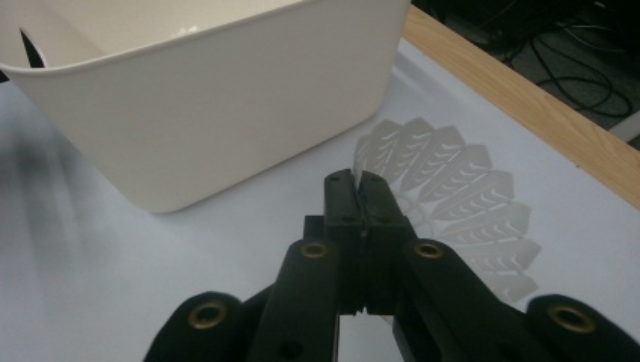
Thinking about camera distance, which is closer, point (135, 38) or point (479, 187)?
point (479, 187)

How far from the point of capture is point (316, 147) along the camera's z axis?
306mm

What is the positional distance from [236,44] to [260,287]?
161 millimetres

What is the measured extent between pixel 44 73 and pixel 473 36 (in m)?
1.683

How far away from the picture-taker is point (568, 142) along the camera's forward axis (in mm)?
345

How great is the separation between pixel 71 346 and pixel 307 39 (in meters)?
0.245

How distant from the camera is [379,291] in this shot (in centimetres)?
7.9

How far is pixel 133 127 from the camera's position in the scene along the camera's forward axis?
176 millimetres

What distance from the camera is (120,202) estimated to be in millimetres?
270

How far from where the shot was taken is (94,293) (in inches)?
9.03

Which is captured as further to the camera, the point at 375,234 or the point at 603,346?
the point at 375,234

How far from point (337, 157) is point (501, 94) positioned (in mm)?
232

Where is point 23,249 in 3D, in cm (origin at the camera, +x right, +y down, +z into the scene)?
(-22.3, 5.2, 24.6)

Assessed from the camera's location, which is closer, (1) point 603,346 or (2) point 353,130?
(1) point 603,346

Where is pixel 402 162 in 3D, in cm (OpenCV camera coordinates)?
(4.2, -0.9, 16.6)

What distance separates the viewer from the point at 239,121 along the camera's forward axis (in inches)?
8.49

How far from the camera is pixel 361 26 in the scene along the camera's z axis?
0.214m
